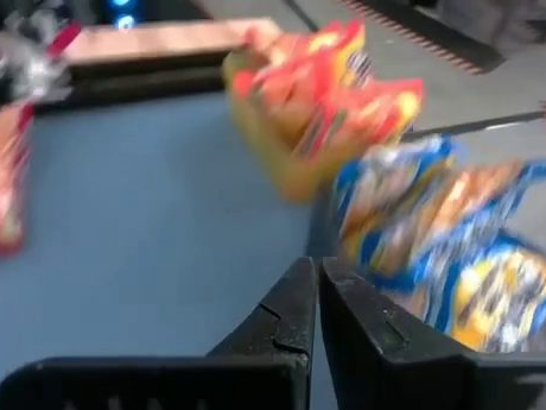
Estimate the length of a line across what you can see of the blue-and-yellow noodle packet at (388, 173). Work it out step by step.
Physical size: about 4.7 cm
Endpoints: (373, 147), (404, 202)
Size in pixels = sqrt((404 - 373)^2 + (202 - 147)^2) = 63 px
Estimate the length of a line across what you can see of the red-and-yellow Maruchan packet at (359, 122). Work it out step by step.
Physical size: about 4.8 cm
Endpoints: (353, 88), (364, 144)
Size in pixels = sqrt((364 - 353)^2 + (144 - 88)^2) = 57 px
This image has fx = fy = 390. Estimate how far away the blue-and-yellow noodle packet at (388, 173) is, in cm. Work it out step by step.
Distance from the camera = focal length * physical size / size in pixels = 390 * 4.7 / 63 = 29.1 cm
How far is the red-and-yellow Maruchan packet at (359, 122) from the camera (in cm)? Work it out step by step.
Distance from the camera = focal length * physical size / size in pixels = 390 * 4.8 / 57 = 32.8 cm
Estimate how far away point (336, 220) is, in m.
0.276
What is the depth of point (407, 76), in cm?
227.1
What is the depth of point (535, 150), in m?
1.992
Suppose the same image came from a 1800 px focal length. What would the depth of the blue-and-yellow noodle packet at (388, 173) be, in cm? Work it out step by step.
Distance from the camera = focal length * physical size / size in pixels = 1800 * 4.7 / 63 = 134.3 cm
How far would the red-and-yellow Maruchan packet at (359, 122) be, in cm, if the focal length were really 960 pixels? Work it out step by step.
Distance from the camera = focal length * physical size / size in pixels = 960 * 4.8 / 57 = 80.8 cm
